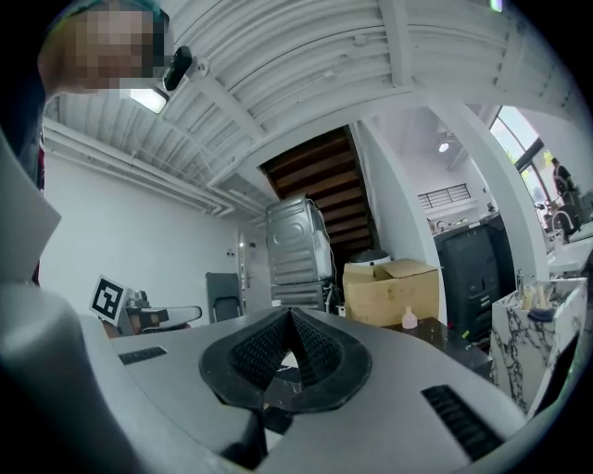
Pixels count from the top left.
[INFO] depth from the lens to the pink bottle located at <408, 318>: 52 cm.
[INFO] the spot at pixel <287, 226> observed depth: 132 cm.
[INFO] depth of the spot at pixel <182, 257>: 173 cm.
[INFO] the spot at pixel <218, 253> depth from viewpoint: 230 cm.
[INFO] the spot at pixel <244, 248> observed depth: 281 cm.
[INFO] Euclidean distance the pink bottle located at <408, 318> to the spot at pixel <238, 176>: 251 cm.
